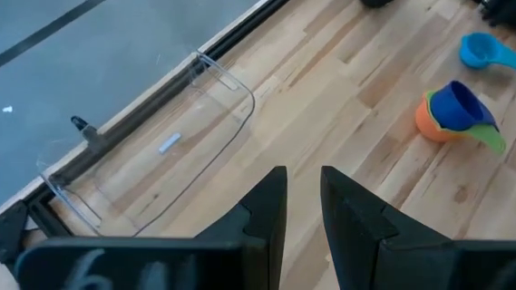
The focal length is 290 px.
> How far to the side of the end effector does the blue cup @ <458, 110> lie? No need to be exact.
Right: 0.25 m.
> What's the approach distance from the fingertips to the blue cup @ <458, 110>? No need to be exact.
0.32 m.
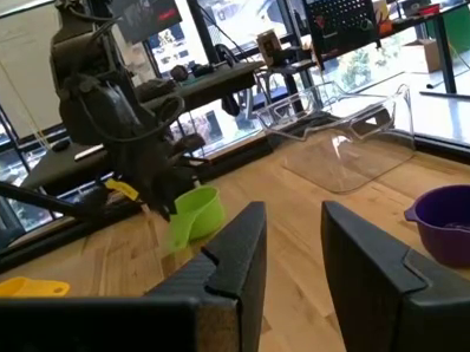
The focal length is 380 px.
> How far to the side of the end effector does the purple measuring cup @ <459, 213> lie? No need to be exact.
Right: 0.18 m.
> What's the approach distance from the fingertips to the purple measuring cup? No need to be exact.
0.23 m.
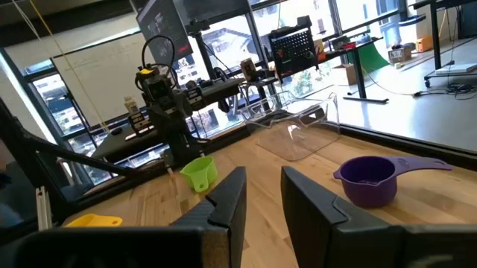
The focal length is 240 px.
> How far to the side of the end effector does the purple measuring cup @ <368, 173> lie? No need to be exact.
Right: 0.18 m.
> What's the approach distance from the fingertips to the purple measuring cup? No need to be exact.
0.23 m.
